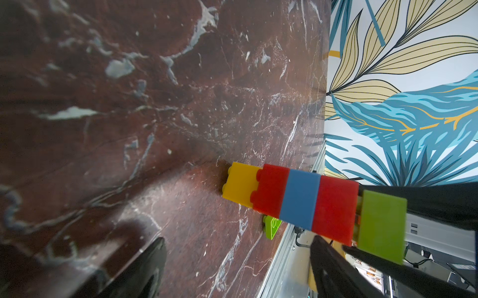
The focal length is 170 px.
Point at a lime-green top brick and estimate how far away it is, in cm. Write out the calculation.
Location: (383, 221)
Edge pixels: (376, 255), (389, 195)
Size in pixels = sqrt((389 - 376)^2 + (255 - 195)^2) = 61 px
Real size: about 3.2 cm
Depth = focal length * real size / size in pixels = 170 * 3.2 / 61 = 8.9 cm
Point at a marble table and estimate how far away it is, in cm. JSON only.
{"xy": [129, 103], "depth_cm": 8.5}
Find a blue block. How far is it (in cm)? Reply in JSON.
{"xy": [300, 203], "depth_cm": 10.0}
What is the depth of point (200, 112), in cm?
12.4
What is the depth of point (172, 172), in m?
0.11
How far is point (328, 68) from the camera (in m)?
0.58
